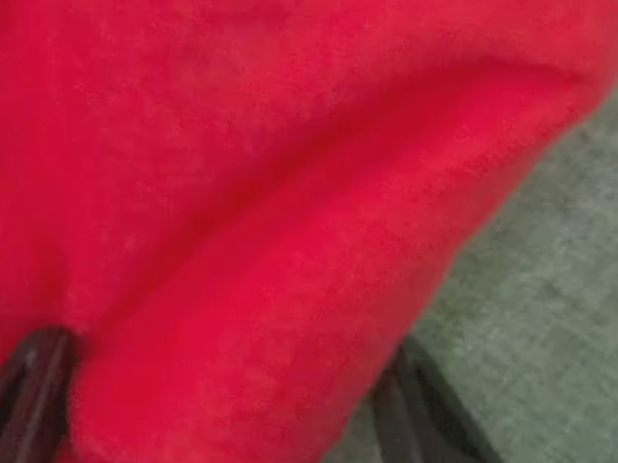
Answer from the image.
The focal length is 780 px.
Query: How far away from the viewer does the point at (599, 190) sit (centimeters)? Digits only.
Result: 10.1
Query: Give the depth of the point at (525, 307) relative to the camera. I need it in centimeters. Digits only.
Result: 10.2
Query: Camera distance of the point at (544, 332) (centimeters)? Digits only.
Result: 10.2
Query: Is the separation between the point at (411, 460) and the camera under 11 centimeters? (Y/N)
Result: Y.
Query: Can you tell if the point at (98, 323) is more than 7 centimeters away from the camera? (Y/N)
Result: Y.
